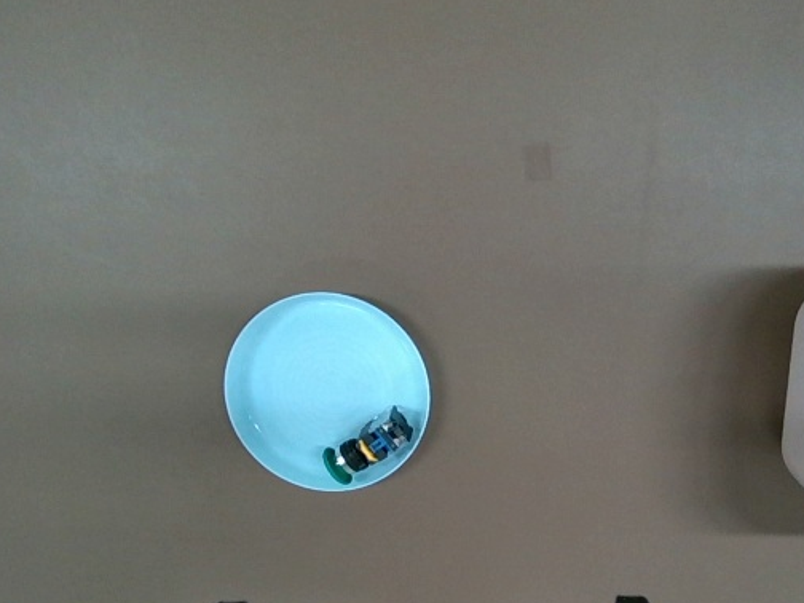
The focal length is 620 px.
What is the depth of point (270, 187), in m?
0.527
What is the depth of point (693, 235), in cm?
52.8
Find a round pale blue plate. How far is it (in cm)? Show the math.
Position in the image: (323, 361)
Edge pixels: (225, 391), (429, 391)
Size in pixels = 429 - 225 = 204 px
Physical size ≈ 18.7 cm
Depth = focal length · physical size / size in pixels = 620 · 18.7 / 204 = 56.8 cm
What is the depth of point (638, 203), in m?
0.523
